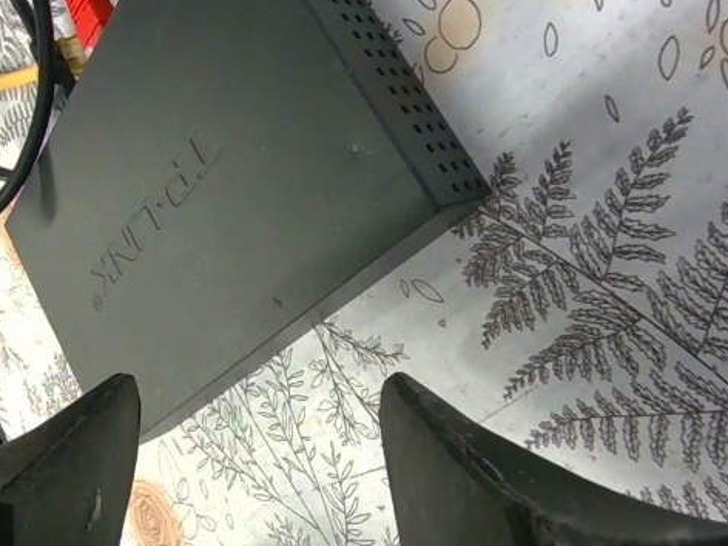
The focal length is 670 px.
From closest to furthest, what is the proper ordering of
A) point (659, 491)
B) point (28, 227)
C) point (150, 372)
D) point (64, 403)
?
point (659, 491) → point (150, 372) → point (28, 227) → point (64, 403)

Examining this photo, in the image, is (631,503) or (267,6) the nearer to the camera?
(631,503)

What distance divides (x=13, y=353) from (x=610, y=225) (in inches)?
11.44

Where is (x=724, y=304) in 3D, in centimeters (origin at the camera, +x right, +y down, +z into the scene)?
(6.4, 0.6, 13.1)

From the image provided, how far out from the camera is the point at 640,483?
14.5 cm

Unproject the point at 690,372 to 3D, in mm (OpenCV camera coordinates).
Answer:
(61, 19, 136)

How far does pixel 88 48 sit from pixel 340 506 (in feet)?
0.522

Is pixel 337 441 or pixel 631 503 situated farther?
pixel 337 441

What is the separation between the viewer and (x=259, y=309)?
0.545 ft

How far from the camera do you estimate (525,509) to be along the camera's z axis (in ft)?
0.246

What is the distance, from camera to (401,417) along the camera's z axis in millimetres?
127

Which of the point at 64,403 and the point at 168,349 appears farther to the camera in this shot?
the point at 64,403

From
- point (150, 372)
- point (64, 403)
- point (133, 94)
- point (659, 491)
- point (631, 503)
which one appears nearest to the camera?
point (631, 503)

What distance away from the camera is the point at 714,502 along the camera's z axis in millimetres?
137

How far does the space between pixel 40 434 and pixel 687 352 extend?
0.386ft

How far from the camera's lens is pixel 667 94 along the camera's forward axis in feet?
0.426

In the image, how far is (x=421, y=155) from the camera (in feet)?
0.457

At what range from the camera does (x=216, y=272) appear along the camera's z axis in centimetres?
17.3

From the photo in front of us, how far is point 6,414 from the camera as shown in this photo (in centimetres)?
33.7

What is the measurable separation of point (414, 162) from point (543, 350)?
0.051 m

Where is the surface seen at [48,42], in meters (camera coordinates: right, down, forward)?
(-0.103, -0.076, 0.209)

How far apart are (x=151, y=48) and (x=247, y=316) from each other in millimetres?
74

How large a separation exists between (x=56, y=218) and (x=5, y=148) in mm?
95
